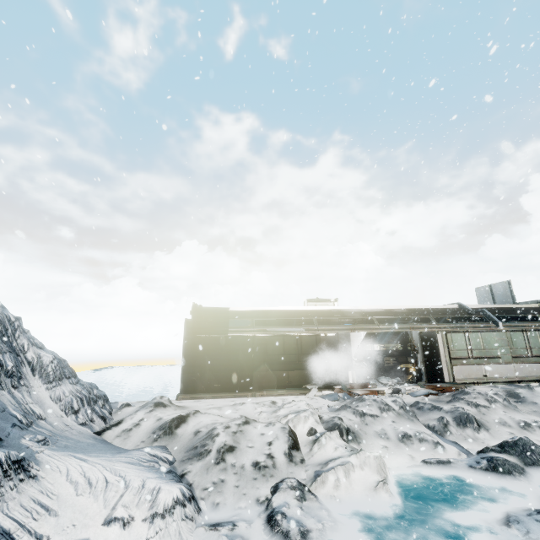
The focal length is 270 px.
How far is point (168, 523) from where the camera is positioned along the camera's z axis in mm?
5055

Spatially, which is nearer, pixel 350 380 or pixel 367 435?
pixel 367 435

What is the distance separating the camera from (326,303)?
2089 cm

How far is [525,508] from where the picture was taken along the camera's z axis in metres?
5.71

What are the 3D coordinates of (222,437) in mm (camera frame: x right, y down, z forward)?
(-1382, 4856, 7828)

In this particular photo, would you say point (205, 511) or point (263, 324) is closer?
point (205, 511)

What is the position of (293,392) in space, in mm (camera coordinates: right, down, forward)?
(1119, 5918, 13016)

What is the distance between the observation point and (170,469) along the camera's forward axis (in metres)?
6.54

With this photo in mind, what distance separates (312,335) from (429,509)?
28.4ft

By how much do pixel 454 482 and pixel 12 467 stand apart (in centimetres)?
1010

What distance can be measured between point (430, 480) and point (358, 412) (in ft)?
8.72

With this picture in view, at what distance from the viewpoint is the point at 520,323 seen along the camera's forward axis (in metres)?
16.3

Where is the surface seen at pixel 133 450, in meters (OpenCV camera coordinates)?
(-4.02, 5.32, 7.97)

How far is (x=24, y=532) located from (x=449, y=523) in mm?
7841

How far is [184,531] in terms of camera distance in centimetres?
505

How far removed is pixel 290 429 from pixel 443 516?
4.03 m

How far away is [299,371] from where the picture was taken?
549 inches

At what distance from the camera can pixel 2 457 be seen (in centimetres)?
504

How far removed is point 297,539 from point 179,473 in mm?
3476

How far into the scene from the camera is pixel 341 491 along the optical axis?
20.7 ft

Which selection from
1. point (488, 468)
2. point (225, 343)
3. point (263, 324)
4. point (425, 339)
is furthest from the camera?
point (263, 324)

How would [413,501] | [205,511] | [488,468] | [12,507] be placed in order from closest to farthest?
[12,507] < [205,511] < [413,501] < [488,468]
